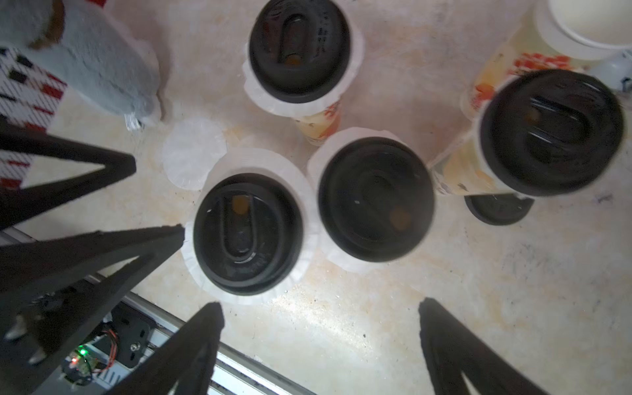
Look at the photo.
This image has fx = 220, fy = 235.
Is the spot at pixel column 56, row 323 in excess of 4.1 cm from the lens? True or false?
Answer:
True
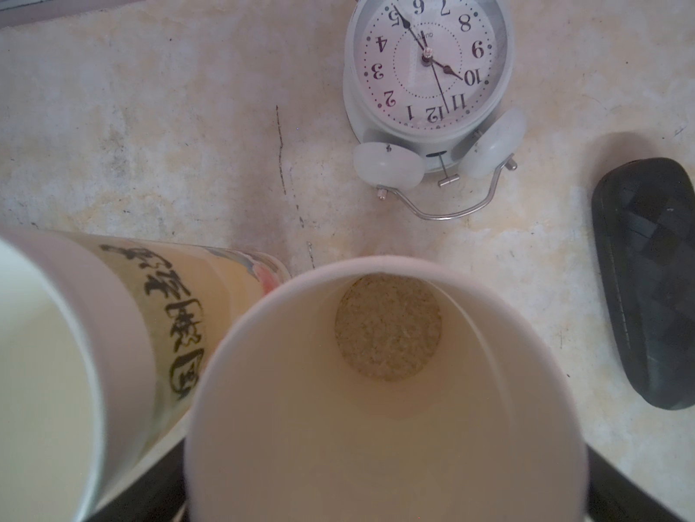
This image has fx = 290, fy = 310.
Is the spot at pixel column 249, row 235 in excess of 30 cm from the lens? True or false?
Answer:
False
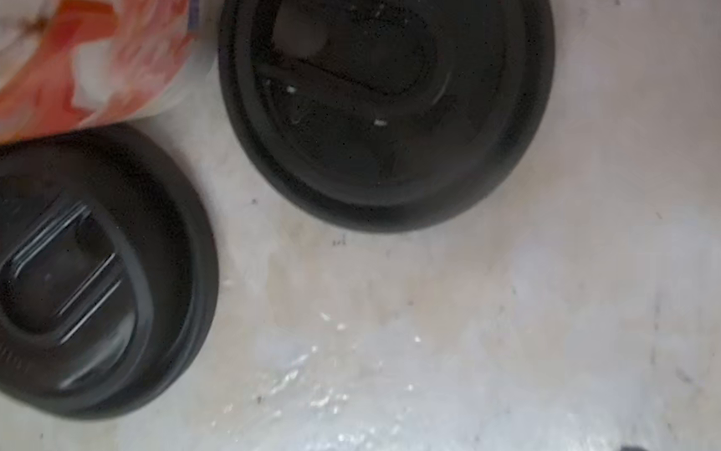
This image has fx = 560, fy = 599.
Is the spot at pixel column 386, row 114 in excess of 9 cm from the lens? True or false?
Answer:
True
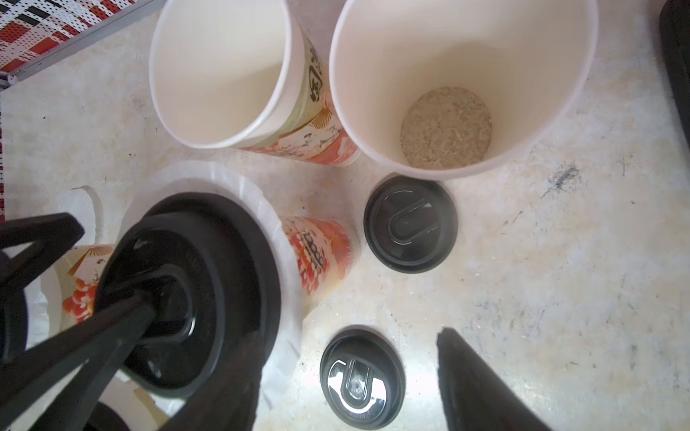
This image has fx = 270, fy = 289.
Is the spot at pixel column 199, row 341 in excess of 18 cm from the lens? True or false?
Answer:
False
